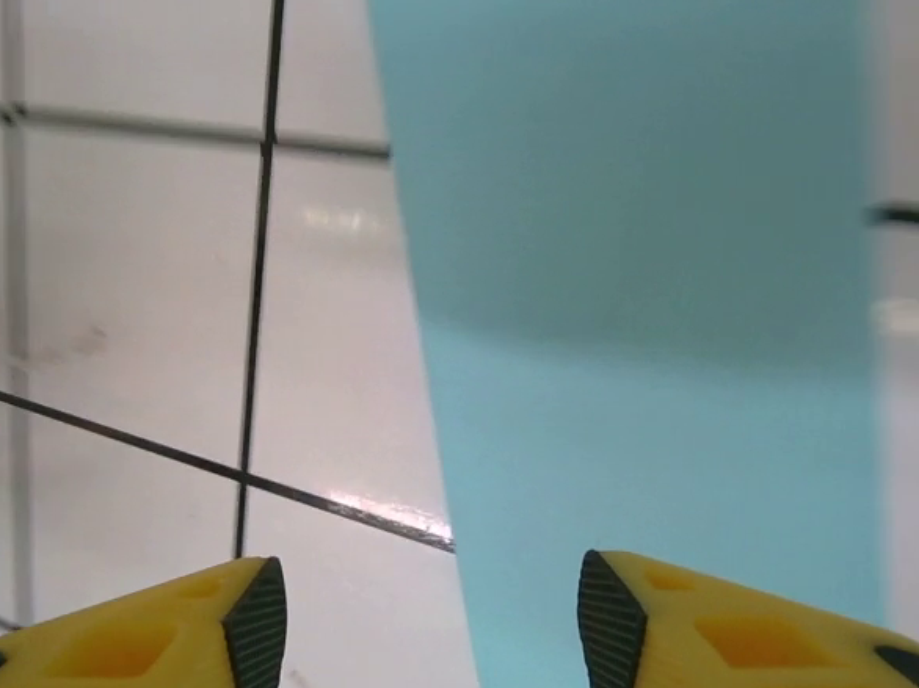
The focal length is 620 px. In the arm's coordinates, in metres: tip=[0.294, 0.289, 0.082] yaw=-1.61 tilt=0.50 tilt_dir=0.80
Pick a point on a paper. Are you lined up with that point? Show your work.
Paper: at (639, 289)
Where the gripper would land: (534, 457)
Offset right in the picture ≈ 0.024 m
Offset up in the picture ≈ 0.043 m
Picture right, in the arm's axes = (cos(yaw), sin(yaw)) = (cos(-1.61), sin(-1.61)) = (-0.039, -0.999)
Picture up, in the arm's axes = (-sin(yaw), cos(yaw)) = (0.999, -0.039)
Move = offset right × picture right + offset up × picture up = 0.024 × (-0.039, -0.999) + 0.043 × (0.999, -0.039) = (0.042, -0.026) m
Target = tip + move = (0.294, 0.289) + (0.042, -0.026) = (0.336, 0.263) m
Distance to move = √(0.042² + (-0.026)²) = 0.049 m
Lined up (within 0.02 m)? 0.049 ≥ 0.02, so no
